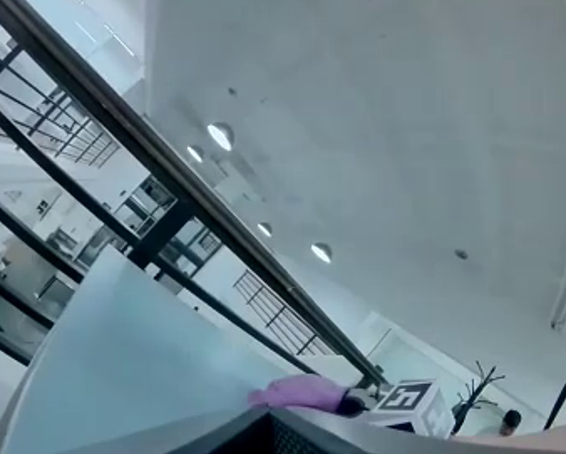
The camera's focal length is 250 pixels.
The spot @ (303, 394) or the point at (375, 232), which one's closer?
The spot @ (303, 394)
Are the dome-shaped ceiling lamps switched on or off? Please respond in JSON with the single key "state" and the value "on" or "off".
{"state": "on"}
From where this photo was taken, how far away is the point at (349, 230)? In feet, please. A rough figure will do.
16 feet
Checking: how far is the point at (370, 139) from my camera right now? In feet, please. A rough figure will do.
11 feet
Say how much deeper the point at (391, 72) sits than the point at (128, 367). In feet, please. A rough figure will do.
8 feet
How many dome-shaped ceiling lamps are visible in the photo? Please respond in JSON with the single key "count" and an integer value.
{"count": 4}
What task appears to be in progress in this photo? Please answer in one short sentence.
No specific task can be determined, as the tilted view mainly shows the ceiling and interior of a building.
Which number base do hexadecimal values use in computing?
Base sixteen
